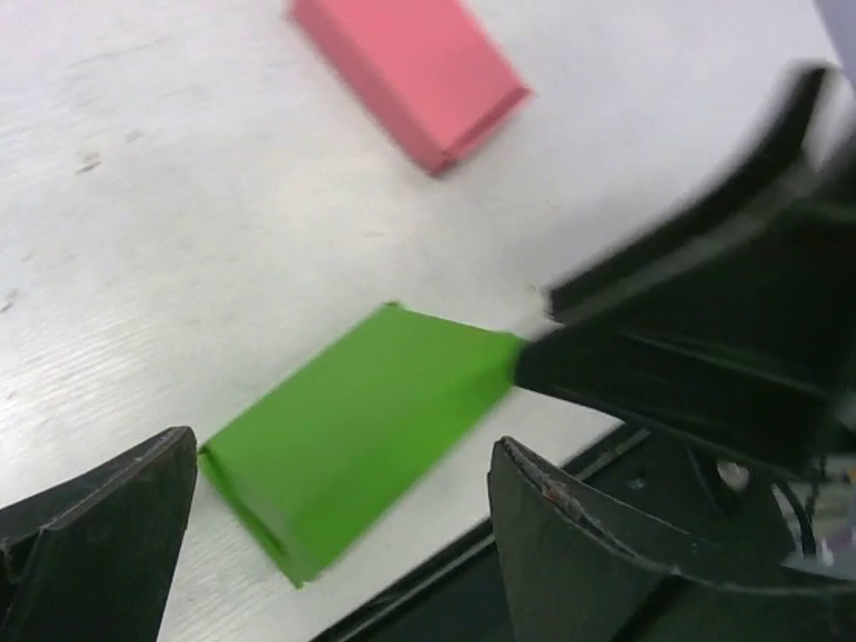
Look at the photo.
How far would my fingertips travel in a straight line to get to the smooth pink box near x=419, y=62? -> 276 mm
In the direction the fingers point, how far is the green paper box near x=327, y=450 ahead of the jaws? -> 43 mm
